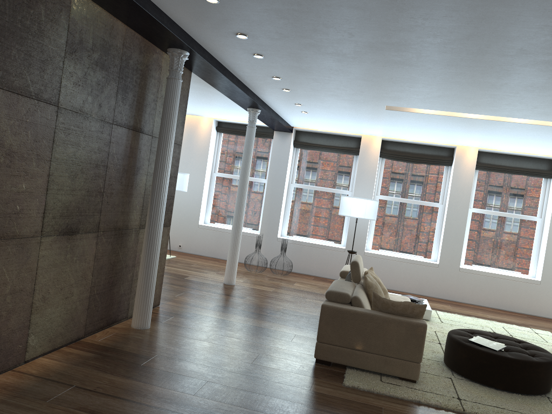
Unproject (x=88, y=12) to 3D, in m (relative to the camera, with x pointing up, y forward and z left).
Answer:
(1.56, 3.83, 1.50)

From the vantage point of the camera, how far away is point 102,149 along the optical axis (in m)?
4.28

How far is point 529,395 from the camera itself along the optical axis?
456 cm

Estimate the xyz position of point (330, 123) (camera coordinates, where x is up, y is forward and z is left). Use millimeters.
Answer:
(1527, 8765, -1003)

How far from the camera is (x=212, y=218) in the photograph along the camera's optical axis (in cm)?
1078

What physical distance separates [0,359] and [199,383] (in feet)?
4.77

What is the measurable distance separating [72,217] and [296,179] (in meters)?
6.77

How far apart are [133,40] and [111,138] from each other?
0.97 metres

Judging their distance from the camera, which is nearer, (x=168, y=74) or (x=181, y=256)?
(x=168, y=74)

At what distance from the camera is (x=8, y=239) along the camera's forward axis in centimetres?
336

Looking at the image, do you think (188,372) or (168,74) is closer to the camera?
(188,372)

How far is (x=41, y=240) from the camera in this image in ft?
12.1

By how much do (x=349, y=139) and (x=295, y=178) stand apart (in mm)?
1408

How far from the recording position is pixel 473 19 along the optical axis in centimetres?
337

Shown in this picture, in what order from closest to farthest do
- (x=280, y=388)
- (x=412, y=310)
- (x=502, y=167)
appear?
1. (x=280, y=388)
2. (x=412, y=310)
3. (x=502, y=167)

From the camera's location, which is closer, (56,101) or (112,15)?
(56,101)

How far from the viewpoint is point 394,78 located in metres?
5.17

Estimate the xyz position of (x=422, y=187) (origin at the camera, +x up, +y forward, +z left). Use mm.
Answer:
(393, 9813, -3015)

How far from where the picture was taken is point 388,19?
3581mm

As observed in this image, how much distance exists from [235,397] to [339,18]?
3.02m

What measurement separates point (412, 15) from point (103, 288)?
362cm

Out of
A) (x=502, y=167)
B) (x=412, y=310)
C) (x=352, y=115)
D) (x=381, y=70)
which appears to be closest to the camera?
(x=412, y=310)

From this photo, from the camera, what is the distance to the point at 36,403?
10.3 ft
